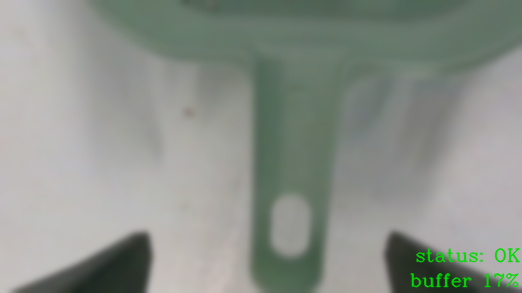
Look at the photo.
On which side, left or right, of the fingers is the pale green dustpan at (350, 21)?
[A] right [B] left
A
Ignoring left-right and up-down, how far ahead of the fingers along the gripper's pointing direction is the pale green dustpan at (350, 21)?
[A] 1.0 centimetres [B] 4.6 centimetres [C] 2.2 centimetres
B
